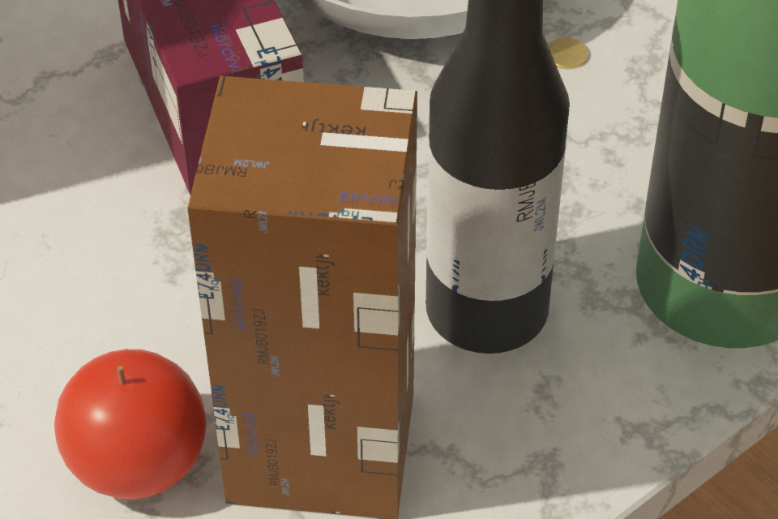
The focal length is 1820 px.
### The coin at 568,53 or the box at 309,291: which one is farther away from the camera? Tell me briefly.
It would be the coin.

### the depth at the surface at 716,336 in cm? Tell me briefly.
Estimated at 86.4 centimetres.

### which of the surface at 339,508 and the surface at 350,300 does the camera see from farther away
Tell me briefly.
the surface at 339,508

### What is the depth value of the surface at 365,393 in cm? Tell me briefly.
I'd say 73.7 centimetres.

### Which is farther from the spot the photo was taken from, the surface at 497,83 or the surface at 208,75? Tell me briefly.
The farther one is the surface at 208,75.

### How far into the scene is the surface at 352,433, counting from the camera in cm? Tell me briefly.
I'd estimate 75.9 centimetres.

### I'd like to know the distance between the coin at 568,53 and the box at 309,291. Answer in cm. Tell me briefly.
roughly 35.5 centimetres

